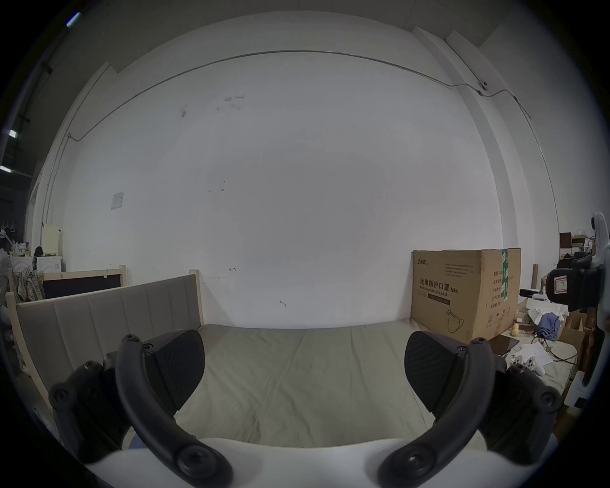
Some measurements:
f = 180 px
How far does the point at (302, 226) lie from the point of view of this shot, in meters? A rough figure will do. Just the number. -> 1.16
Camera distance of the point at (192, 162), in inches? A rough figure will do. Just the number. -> 46
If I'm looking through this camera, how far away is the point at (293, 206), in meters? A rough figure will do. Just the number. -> 1.16
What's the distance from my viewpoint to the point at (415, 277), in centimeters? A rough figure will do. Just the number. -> 114
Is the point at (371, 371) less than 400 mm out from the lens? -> No.
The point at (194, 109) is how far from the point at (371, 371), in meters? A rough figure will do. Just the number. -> 2.32
